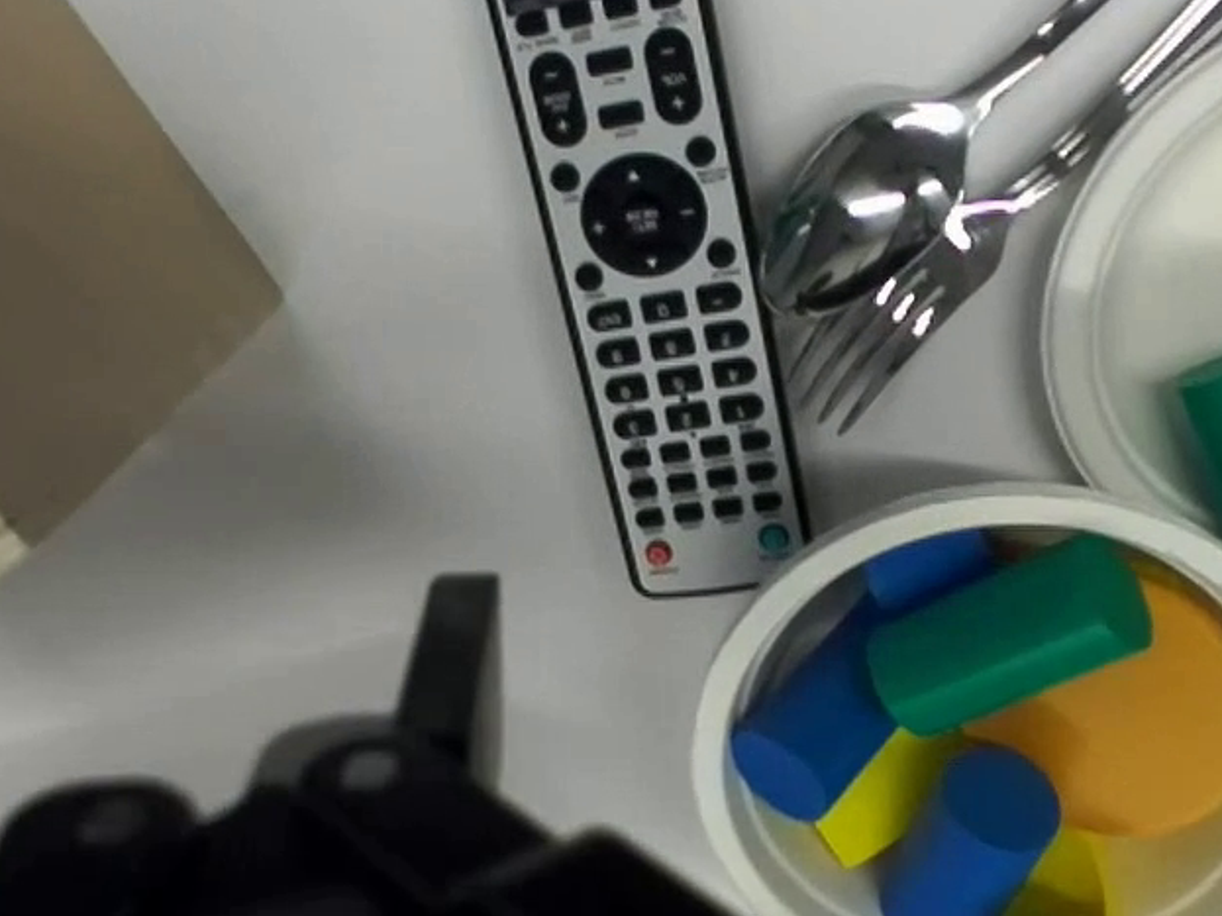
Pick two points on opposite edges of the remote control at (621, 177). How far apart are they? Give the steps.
Actual span ≈ 4.9 cm
Endpoints: (536, 194), (736, 155)
Span in pixels = √((736 − 536)² + (194 − 155)²) = 204 px
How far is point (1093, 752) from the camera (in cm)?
35.4
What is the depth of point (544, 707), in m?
0.433
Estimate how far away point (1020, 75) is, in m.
0.339
